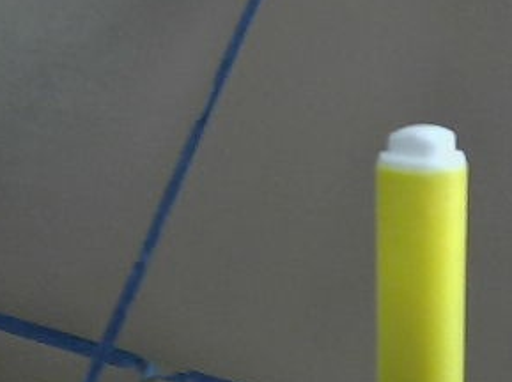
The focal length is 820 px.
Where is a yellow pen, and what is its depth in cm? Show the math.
Position in the image: (422, 168)
Edge pixels: (378, 327), (463, 327)
Span in the image = 463 - 378 = 85 px
Physical span: about 1.4 cm
Depth = focal length * physical span / span in the image = 820 * 1.4 / 85 = 13.5 cm
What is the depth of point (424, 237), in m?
0.128
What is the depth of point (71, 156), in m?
0.578
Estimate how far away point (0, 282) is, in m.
0.537
